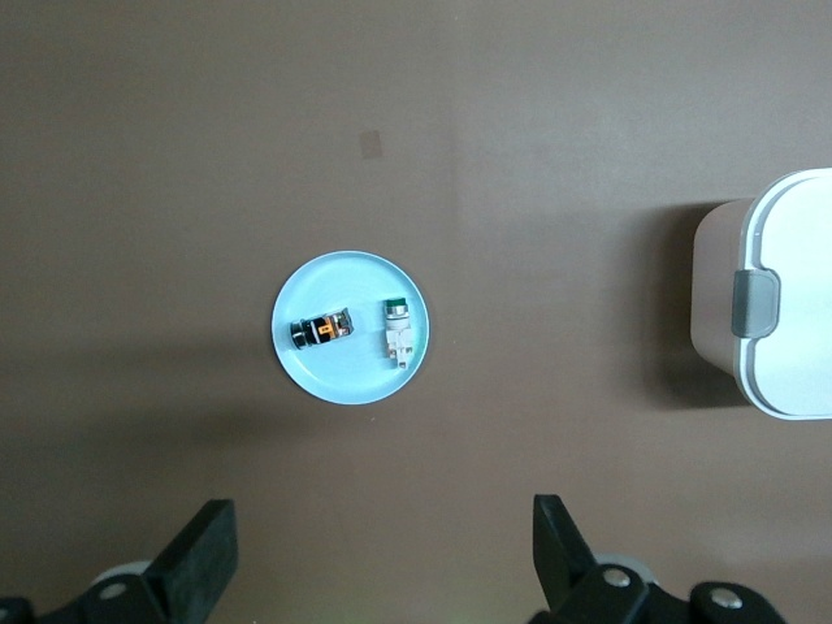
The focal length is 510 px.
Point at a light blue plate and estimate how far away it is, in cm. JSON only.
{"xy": [352, 375], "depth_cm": 61.5}
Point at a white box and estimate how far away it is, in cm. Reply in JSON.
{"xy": [787, 313], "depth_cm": 46.5}
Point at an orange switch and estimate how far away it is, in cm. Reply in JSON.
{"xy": [323, 332], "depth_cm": 58.0}
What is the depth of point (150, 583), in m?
0.111
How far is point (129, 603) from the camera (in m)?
0.098
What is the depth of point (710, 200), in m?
0.599
